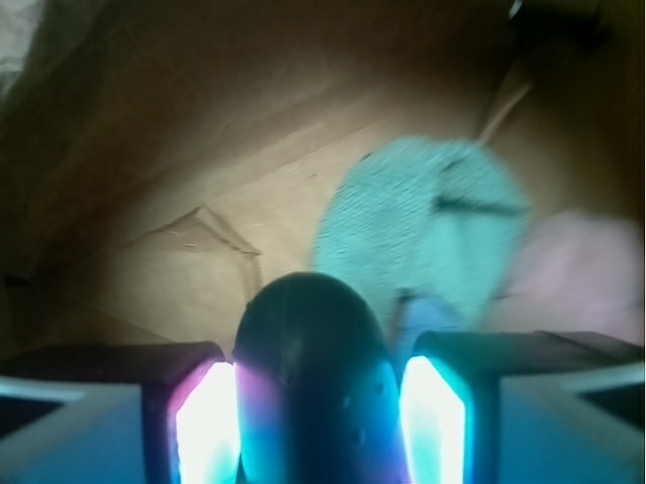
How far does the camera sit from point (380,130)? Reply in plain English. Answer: Point (380,130) appears at a camera distance of 14.1 centimeters.
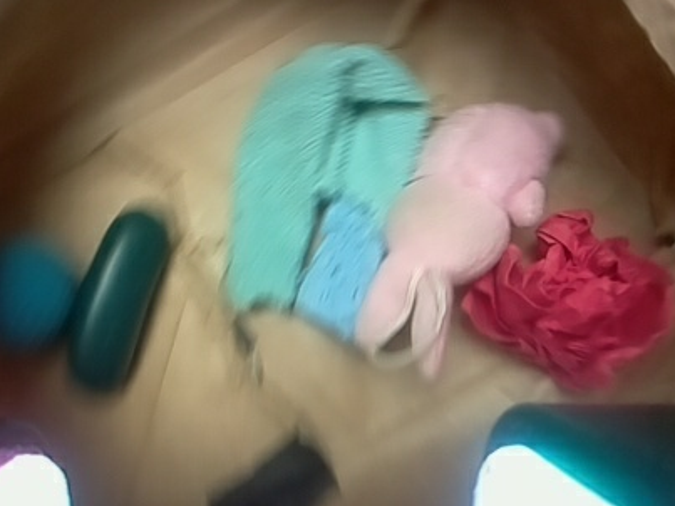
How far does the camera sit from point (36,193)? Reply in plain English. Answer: Point (36,193) appears at a camera distance of 20.6 centimeters.
